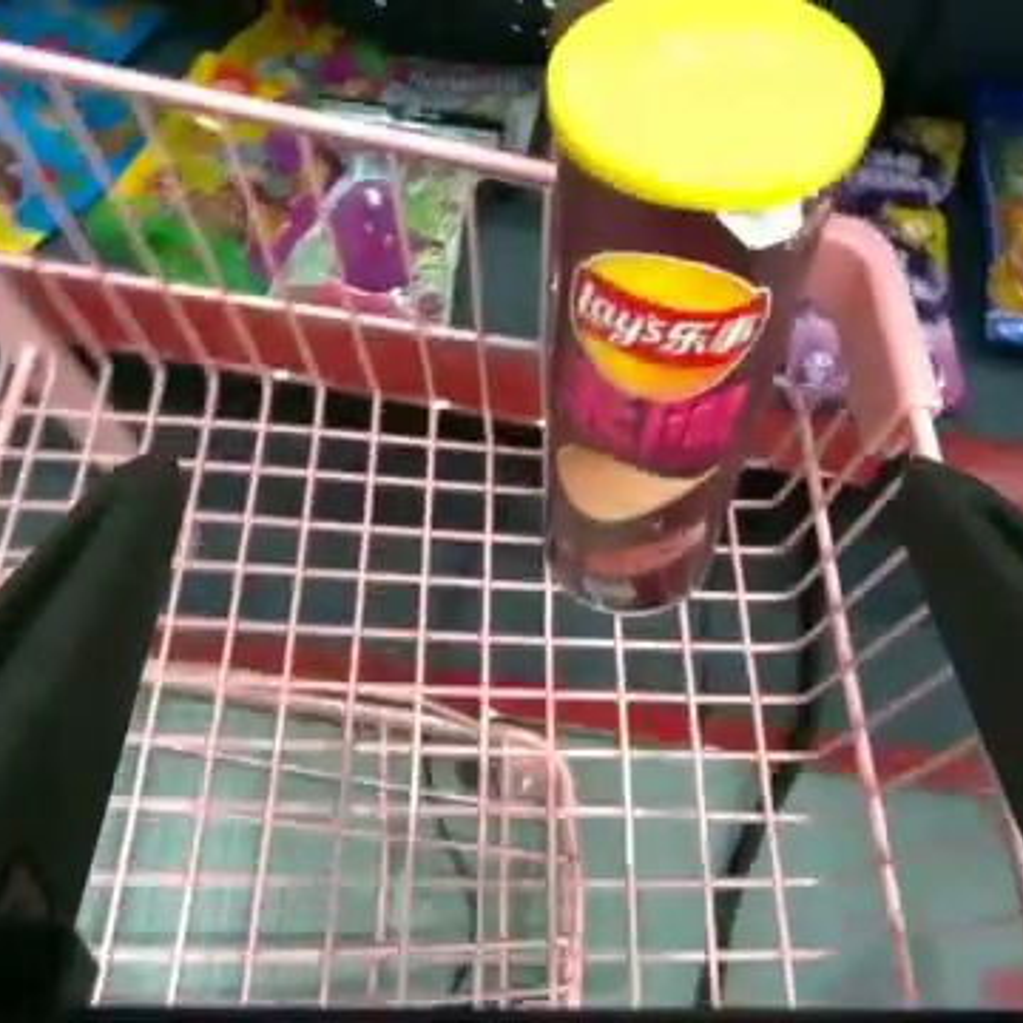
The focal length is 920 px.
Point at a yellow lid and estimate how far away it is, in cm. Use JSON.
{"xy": [714, 95], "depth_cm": 20.0}
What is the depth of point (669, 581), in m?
0.34
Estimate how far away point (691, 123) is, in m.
0.20
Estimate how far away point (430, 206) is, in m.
0.57
